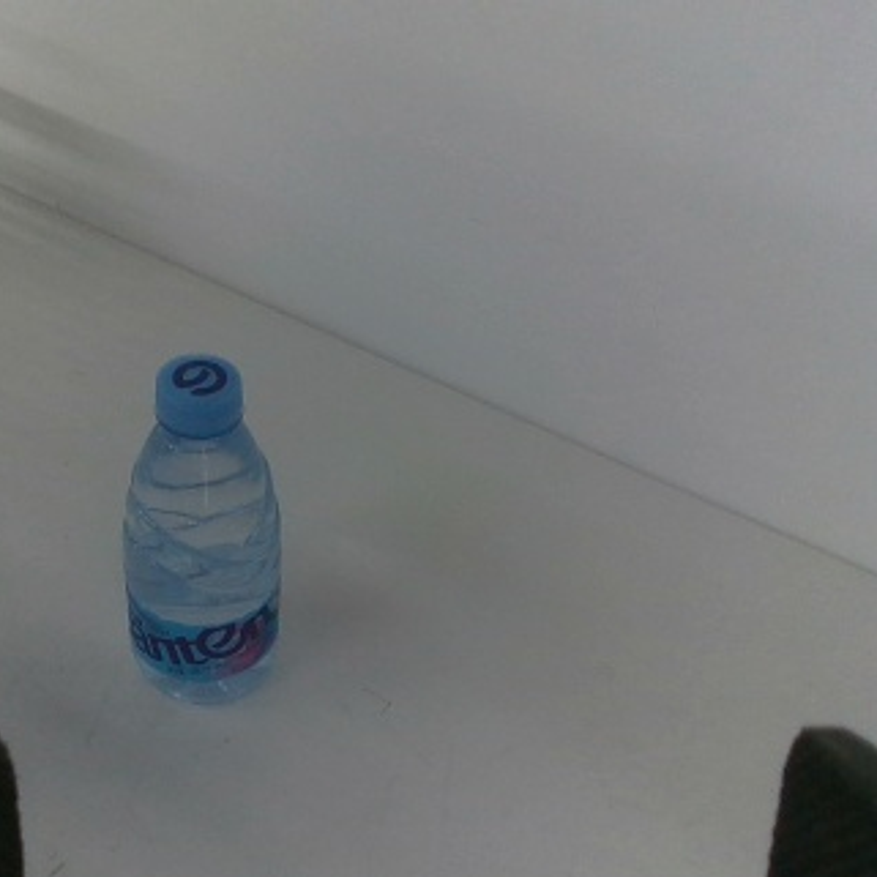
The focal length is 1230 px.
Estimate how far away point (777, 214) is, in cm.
54.3
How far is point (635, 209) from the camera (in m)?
0.578
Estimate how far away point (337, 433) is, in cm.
67.6
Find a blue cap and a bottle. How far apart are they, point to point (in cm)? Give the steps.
Blue cap: pixel (200, 394), depth ≈ 44.0 cm
Bottle: pixel (200, 504), depth ≈ 46.3 cm
Gap in the image plane ≈ 3.9 cm
Depth gap = 46.3 − 44.0 = 2.3 cm
Straight-line distance = √(gap in the image plane² + depth gap²) = √(3.9² + 2.3²) = 4.5 cm
